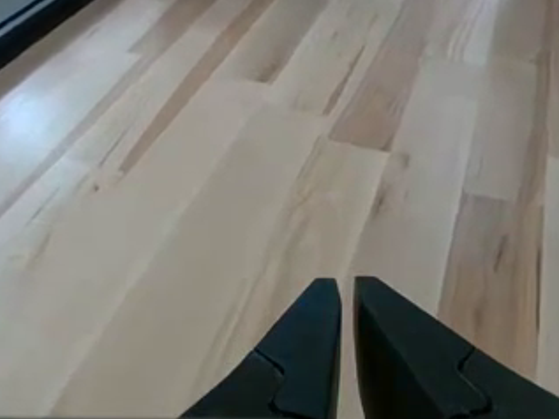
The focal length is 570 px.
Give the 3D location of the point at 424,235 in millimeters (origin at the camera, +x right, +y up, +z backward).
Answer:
(73, -13, -286)

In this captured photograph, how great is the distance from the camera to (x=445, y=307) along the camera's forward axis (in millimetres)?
255

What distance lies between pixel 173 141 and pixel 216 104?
0.04 m

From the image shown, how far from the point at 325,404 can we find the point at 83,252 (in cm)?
24.2

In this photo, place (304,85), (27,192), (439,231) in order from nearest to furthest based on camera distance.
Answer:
(439,231), (27,192), (304,85)

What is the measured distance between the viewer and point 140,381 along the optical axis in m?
0.23

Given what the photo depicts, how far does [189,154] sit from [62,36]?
0.590 ft

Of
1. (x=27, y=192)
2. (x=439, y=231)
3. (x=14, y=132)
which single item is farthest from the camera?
(x=14, y=132)

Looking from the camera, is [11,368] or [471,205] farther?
[471,205]

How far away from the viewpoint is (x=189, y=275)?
27.0cm

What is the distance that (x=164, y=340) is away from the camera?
245 mm

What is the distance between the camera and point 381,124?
0.35 metres

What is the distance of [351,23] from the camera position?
0.45 metres

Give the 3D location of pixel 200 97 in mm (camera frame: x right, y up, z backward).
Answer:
(-52, 73, -375)

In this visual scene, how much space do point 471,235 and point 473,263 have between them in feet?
0.06

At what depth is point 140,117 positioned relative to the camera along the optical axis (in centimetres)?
36.1

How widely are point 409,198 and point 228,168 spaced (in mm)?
102

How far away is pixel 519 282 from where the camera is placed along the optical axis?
0.26m

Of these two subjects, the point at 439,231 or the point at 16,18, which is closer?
the point at 439,231

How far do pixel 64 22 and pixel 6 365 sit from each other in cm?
30.6

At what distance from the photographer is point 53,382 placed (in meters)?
0.23

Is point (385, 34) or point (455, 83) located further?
point (385, 34)

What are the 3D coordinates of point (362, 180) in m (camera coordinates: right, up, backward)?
(0.046, 0.016, -0.317)
